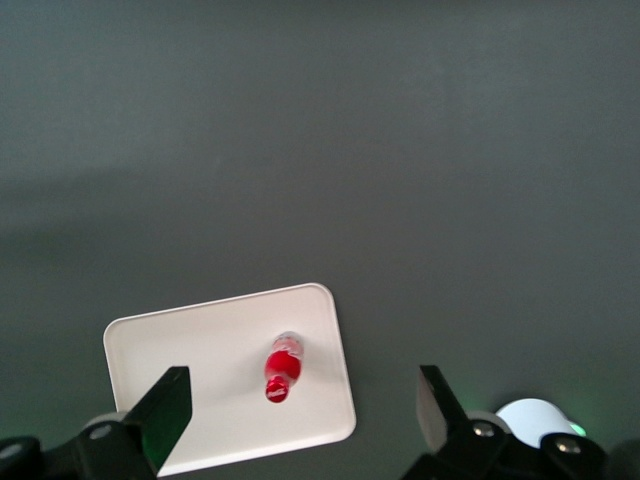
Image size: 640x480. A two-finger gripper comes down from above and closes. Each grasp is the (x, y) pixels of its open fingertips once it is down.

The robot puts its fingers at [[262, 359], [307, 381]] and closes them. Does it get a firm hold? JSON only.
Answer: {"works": false, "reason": "slips"}

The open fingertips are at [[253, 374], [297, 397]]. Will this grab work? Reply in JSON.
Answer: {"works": true}

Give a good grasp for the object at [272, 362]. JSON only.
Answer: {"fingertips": [[259, 374], [301, 380]]}

